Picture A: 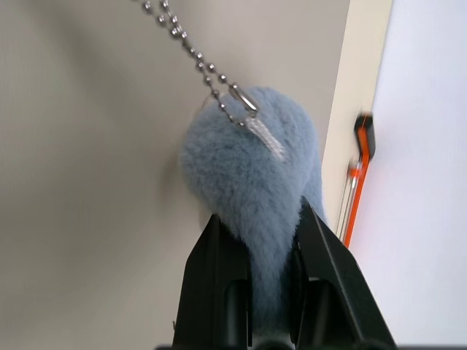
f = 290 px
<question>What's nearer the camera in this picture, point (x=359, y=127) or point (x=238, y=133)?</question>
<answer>point (x=238, y=133)</answer>
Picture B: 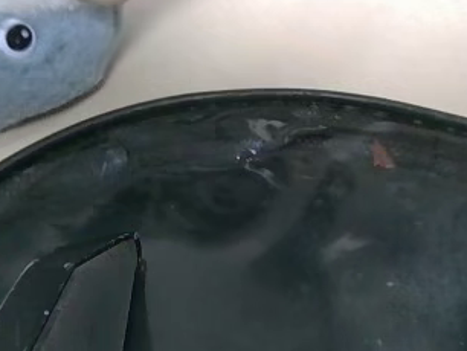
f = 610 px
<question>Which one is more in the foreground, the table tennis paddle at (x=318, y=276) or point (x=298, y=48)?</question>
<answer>table tennis paddle at (x=318, y=276)</answer>
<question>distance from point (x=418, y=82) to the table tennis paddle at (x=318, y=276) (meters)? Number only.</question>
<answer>0.071</answer>
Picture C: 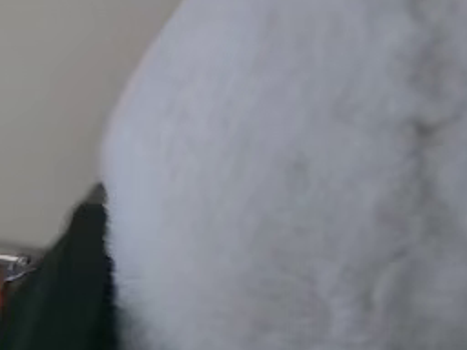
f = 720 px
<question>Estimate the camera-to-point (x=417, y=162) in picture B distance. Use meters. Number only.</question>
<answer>0.117</answer>
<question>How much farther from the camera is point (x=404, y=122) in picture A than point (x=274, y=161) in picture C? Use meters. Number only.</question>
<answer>0.398</answer>
